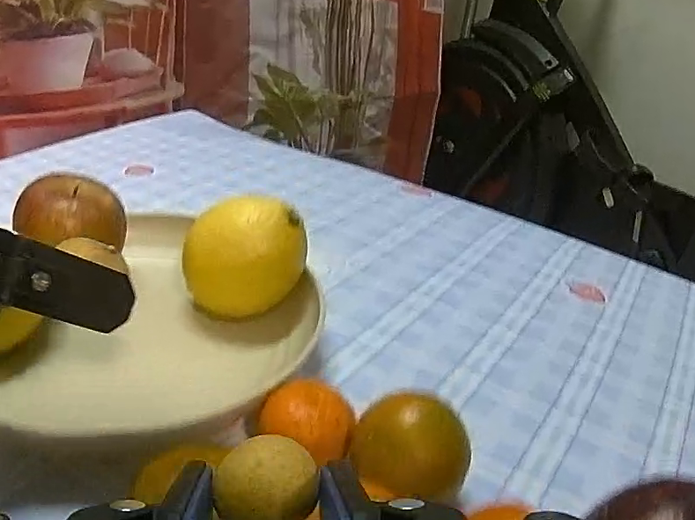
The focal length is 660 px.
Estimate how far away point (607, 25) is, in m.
1.158
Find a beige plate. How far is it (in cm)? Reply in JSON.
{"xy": [175, 370], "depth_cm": 28.3}
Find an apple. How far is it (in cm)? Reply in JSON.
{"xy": [57, 208], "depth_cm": 30.5}
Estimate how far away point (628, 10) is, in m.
1.099
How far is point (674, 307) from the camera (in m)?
0.358
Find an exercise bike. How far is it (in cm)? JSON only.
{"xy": [528, 140], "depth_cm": 110.1}
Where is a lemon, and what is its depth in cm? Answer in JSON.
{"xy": [244, 252], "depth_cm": 28.8}
